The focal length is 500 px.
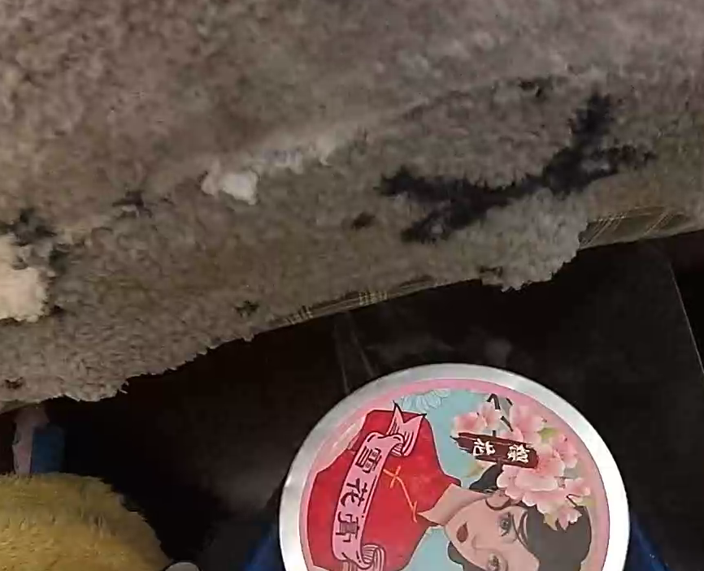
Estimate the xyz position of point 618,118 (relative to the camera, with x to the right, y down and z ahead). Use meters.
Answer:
(0.075, -0.052, 0.126)

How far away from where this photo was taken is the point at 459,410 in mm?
95

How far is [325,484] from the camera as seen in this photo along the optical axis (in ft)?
0.290

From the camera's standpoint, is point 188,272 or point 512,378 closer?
point 512,378

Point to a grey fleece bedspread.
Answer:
(375, 69)

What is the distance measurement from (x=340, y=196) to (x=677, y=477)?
220mm

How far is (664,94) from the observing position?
118mm

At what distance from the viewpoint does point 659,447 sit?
0.695 feet

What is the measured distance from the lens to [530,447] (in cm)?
8.6

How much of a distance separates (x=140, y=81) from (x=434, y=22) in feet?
0.193

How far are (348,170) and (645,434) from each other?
202 millimetres

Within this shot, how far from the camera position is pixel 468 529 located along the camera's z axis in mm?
78

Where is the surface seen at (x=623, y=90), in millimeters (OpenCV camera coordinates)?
(71, -57, 116)

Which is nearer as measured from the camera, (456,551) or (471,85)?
(456,551)

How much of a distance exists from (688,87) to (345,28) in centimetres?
10.2

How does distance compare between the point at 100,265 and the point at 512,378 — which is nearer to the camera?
the point at 512,378

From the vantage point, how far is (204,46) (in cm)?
8.4

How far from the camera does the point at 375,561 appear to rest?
7.7 cm
